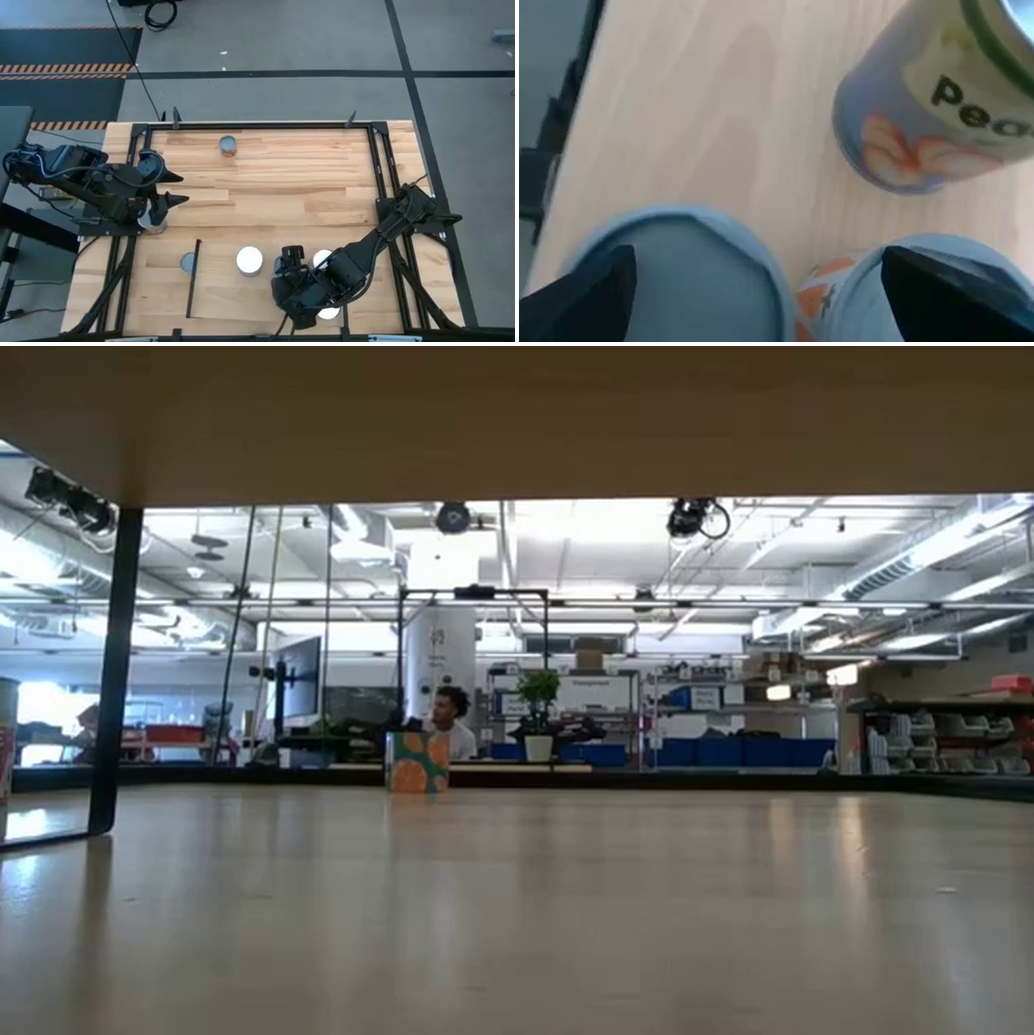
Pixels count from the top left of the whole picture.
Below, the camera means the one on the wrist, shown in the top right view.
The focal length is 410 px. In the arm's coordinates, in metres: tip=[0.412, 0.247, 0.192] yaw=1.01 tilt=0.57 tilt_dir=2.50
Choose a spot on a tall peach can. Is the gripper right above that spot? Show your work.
Tall peach can: at (980, 82)
Where the gripper would land: (746, 264)
Offset right in the picture ≈ 0.050 m
Offset up in the picture ≈ 0.041 m
Picture right, in the arm's axes = (cos(yaw), sin(yaw)) = (cos(1.01), sin(1.01)) = (0.532, 0.847)
Picture up, in the arm's axes = (-sin(yaw), cos(yaw)) = (-0.847, 0.532)
Move = offset right × picture right + offset up × picture up = 0.050 × (0.532, 0.847) + 0.041 × (-0.847, 0.532) = (-0.008, 0.064) m
New position = tip + move = (0.412, 0.247) + (-0.008, 0.064) = (0.404, 0.311) m
Distance to move = √((-0.008)² + 0.064²) = 0.064 m
Lined up (within 0.02 m)? 0.064 ≥ 0.02, so no
